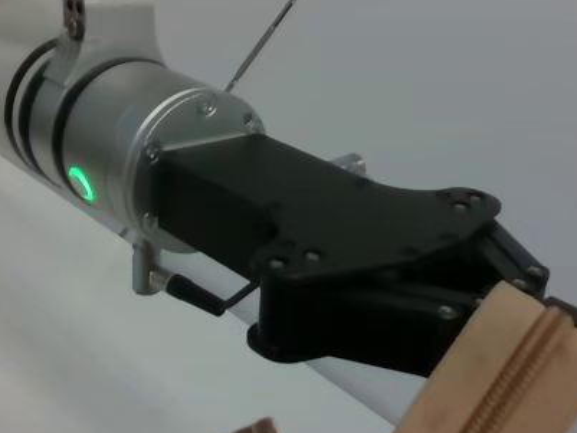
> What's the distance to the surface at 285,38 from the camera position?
Approximately 66.8 cm.
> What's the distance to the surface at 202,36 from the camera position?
Approximately 67.4 cm.
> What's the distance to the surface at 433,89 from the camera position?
Approximately 67.0 cm.
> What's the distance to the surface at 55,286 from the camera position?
Approximately 60.0 cm.
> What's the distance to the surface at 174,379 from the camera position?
Approximately 60.0 cm.
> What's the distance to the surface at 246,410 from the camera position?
Approximately 62.5 cm.
